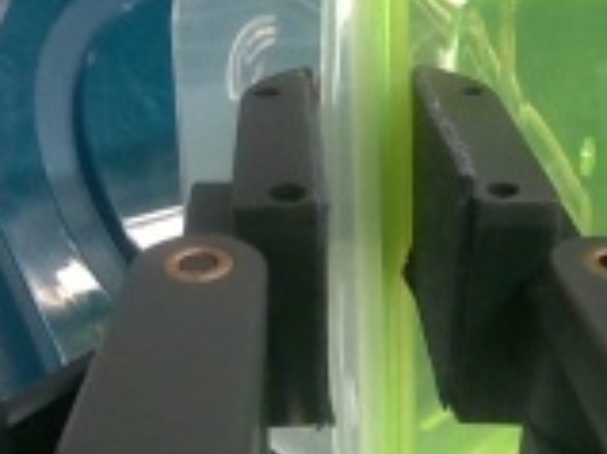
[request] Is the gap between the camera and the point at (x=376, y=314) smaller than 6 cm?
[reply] no
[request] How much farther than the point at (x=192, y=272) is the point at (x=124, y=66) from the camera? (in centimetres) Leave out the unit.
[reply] 10
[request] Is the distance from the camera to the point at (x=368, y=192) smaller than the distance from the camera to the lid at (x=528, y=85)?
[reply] yes
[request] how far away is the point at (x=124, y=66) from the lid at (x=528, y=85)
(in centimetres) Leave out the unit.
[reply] 9
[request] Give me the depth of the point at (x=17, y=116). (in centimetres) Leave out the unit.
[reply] 16
